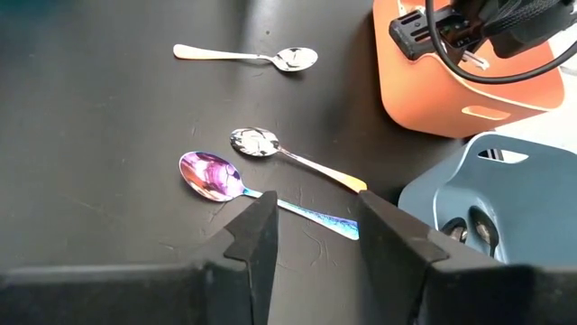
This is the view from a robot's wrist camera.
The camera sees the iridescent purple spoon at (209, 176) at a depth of 26.9 centimetres.
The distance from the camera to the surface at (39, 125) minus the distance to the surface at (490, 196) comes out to -11.2 centimetres.
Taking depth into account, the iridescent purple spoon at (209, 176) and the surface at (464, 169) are 28.0 centimetres apart.
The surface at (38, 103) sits 27.1 centimetres from the camera.
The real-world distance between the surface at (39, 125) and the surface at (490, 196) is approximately 50.9 centimetres.
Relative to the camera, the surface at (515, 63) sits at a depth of 39.5 centimetres.
